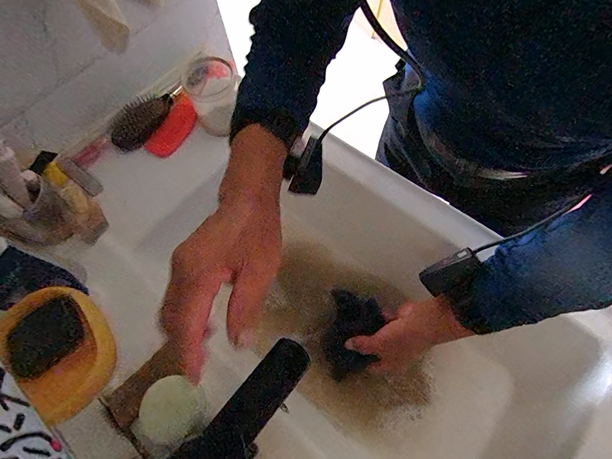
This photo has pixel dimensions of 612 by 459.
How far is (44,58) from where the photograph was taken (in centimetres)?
44.3

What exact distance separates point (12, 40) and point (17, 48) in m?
0.015

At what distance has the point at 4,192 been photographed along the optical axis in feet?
1.333

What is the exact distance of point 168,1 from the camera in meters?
0.521

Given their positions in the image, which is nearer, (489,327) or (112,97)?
(489,327)

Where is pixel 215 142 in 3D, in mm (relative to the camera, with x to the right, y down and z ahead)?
(-156, -149, 551)

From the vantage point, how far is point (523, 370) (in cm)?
46.0

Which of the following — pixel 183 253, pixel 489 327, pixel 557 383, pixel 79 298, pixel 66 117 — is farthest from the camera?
pixel 66 117

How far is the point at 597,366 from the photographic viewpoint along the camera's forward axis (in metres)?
0.406

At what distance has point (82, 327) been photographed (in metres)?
0.326

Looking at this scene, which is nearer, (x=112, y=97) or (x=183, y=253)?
(x=183, y=253)

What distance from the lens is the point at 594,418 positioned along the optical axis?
0.371 meters

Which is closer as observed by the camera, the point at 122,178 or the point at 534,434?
the point at 534,434

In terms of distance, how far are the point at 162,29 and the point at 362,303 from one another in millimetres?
569

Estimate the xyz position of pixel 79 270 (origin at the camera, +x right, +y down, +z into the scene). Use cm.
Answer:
(-32.5, 5.9, 45.8)

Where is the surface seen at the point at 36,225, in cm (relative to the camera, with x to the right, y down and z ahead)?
(-37.3, -0.5, 44.1)

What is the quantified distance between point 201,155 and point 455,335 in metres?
0.474

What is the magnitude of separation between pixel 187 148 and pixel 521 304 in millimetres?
536

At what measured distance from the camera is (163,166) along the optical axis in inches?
21.39

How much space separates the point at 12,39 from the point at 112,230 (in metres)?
0.263

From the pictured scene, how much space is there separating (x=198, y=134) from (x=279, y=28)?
0.292 metres

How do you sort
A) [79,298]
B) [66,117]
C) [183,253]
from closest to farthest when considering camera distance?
[183,253] → [79,298] → [66,117]

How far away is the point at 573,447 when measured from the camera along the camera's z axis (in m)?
0.365
